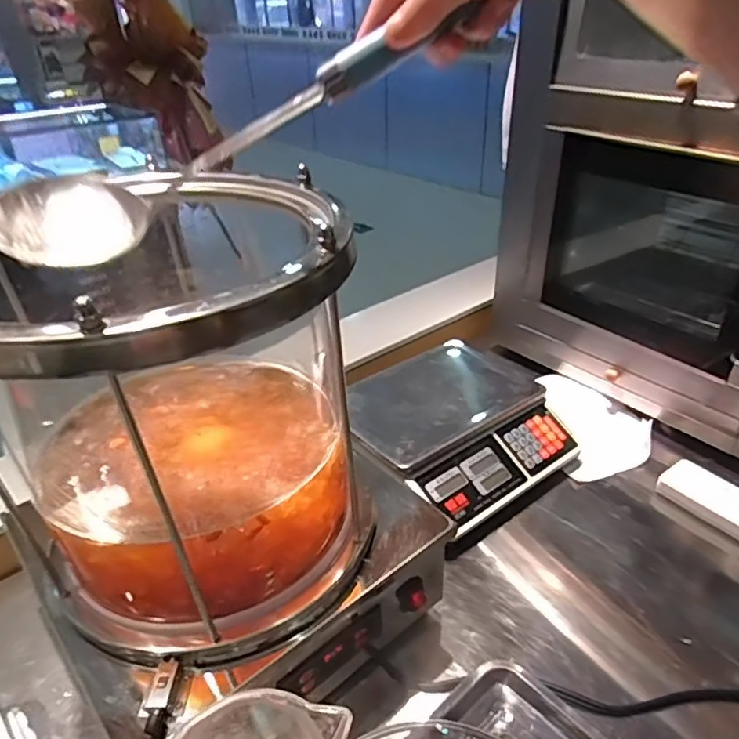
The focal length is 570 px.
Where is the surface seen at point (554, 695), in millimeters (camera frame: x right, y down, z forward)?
(204, 360, 588)

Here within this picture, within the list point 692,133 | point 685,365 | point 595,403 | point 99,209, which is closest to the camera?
point 99,209

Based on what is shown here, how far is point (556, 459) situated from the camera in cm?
89.4

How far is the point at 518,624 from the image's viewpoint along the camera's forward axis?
688 mm

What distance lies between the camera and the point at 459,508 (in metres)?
0.800

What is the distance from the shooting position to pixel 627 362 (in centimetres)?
99.2

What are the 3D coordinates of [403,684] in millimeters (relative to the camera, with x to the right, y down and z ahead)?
(41, 376, 646)

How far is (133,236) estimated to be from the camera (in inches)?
15.90

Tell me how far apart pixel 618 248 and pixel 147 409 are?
3.977 feet

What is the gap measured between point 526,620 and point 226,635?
0.385m

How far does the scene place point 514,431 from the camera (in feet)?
2.977

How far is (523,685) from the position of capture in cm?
61.2

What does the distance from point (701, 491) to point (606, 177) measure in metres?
0.511

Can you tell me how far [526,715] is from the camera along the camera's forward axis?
1.906ft

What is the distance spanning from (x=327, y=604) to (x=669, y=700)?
0.400 metres

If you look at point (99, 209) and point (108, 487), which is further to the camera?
point (108, 487)

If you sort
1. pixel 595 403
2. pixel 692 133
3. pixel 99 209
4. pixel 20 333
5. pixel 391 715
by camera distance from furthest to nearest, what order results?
pixel 595 403
pixel 692 133
pixel 391 715
pixel 99 209
pixel 20 333

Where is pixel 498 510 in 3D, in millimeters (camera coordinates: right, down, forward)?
(188, 208, 809)

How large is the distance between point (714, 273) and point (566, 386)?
0.515 m

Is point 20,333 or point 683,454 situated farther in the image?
point 683,454

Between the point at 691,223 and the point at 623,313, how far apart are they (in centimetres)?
21.0

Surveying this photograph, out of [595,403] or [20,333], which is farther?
[595,403]

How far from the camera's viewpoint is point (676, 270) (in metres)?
1.359
